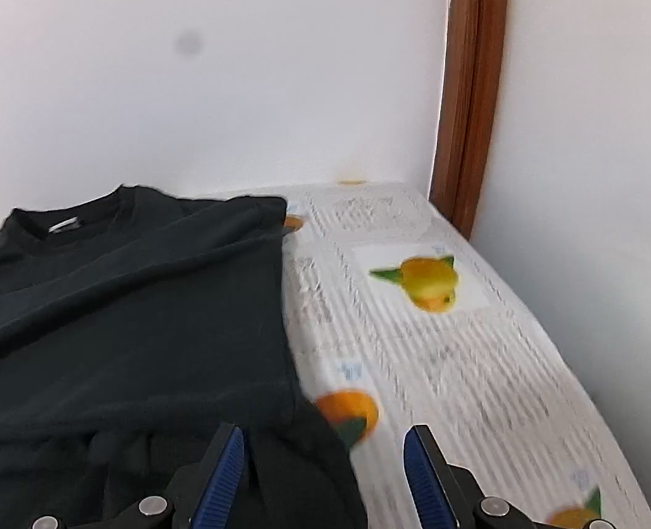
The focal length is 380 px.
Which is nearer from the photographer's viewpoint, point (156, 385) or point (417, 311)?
point (156, 385)

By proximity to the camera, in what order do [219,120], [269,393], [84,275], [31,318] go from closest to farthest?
[269,393] → [31,318] → [84,275] → [219,120]

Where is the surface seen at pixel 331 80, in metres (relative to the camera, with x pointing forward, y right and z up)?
(0.484, 0.010, 0.253)

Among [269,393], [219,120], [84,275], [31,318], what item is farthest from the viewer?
[219,120]

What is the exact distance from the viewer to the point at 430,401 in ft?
0.749

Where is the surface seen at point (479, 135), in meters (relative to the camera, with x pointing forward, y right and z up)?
(0.482, 0.208, 0.184)

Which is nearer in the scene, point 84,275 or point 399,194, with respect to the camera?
point 84,275

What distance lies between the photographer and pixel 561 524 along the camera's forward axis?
0.494 ft

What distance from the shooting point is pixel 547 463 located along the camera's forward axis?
0.186 meters

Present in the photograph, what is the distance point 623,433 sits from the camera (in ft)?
0.948

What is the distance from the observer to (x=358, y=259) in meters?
0.359

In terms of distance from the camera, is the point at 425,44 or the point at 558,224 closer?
the point at 558,224

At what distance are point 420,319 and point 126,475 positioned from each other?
0.235 metres

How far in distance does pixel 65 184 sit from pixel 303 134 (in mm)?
337

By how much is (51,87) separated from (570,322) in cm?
70.3

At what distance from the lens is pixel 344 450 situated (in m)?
0.186

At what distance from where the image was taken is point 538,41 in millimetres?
359

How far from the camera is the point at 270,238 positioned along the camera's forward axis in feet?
1.157

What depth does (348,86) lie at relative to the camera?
19.41 inches

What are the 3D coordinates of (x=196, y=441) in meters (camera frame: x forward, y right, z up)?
(0.197, -0.075, -0.100)

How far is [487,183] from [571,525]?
444mm

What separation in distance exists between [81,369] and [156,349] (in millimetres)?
64

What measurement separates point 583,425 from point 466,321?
0.412 feet
